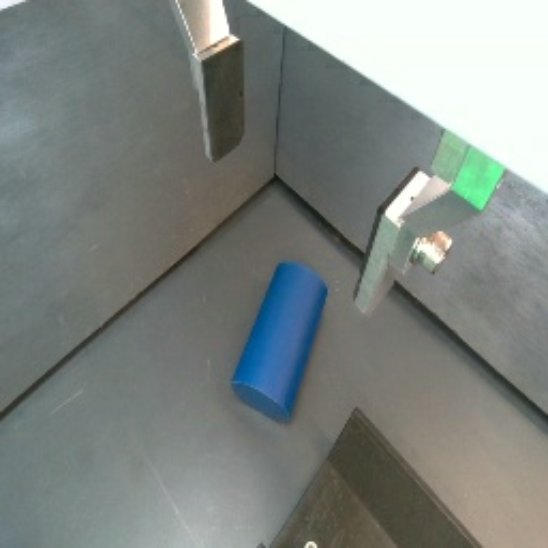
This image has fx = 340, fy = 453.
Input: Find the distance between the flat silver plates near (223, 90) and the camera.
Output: The camera is 151 millimeters from the flat silver plates near (223, 90).
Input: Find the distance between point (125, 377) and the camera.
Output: The camera is 299 millimeters from point (125, 377).
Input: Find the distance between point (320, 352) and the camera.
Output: The camera is 310 millimeters from point (320, 352).
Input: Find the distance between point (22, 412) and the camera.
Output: The camera is 284 millimeters from point (22, 412).
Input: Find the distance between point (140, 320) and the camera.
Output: The camera is 326 millimeters from point (140, 320).
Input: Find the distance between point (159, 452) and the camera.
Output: The camera is 270 millimeters from point (159, 452).
